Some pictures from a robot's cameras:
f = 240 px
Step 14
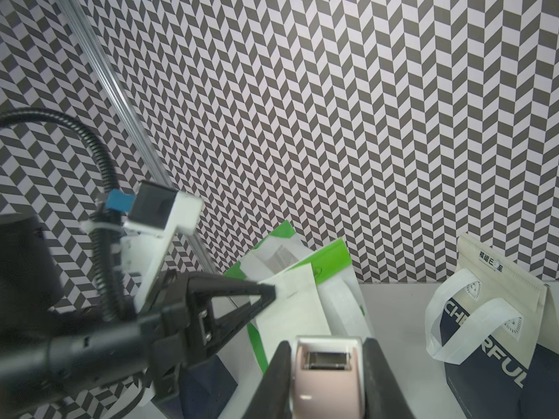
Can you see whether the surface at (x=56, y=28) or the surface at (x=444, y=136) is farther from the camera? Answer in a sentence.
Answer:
The surface at (x=56, y=28) is the farther one.
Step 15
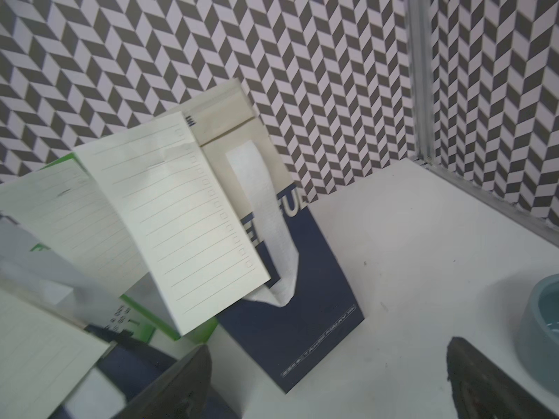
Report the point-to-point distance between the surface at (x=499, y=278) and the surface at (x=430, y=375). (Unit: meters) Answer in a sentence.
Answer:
I'd say 0.147 meters.
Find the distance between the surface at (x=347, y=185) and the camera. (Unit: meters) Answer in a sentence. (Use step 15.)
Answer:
I'd estimate 0.550 meters.
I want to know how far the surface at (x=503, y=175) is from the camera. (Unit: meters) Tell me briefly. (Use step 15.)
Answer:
About 0.341 meters from the camera.
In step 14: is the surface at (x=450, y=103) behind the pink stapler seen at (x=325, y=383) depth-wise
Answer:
Yes
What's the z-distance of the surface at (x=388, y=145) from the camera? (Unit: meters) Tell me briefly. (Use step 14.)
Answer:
Maybe 0.482 meters.
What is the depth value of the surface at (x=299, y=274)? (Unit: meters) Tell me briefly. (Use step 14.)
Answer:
Estimated at 0.252 meters.
